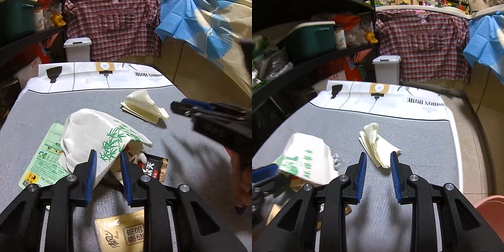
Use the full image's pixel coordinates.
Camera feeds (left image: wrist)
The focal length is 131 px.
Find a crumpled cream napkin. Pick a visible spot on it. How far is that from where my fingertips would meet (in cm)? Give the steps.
Where the fingertips would meet: at (108, 154), depth ≈ 13.1 cm
Crumpled cream napkin: at (144, 107), depth ≈ 24.6 cm
Forward = object depth − fingertip depth = 24.6 − 13.1 = 11.5 cm
Right of the fingertips ≈ 6.8 cm
Down from the fingertips ≈ -6.1 cm
Straight-line distance = √(forward² + right² + down²) = √(11.5² + 6.8² + (-6.1)²) = 14.7 cm
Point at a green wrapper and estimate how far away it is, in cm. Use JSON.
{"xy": [43, 159], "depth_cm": 17.3}
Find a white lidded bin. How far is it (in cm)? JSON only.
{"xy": [77, 49], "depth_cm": 76.7}
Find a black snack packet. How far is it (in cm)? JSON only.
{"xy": [153, 167], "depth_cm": 17.5}
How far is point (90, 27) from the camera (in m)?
0.837
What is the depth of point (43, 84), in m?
0.342
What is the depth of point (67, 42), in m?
0.743
